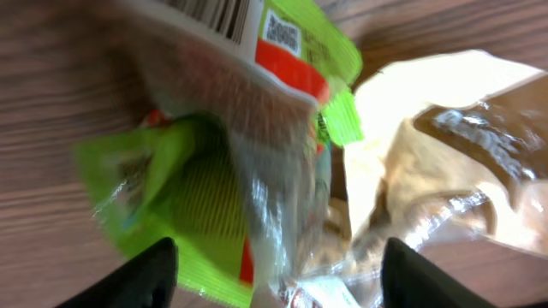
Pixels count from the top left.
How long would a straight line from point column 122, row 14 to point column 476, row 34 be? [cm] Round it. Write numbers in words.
Fifteen centimetres.
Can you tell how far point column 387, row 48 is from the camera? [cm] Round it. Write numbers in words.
Twelve centimetres.
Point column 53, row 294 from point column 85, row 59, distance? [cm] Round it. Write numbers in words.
Twenty-two centimetres.
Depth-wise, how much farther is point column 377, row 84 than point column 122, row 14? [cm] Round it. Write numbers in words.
Three centimetres.
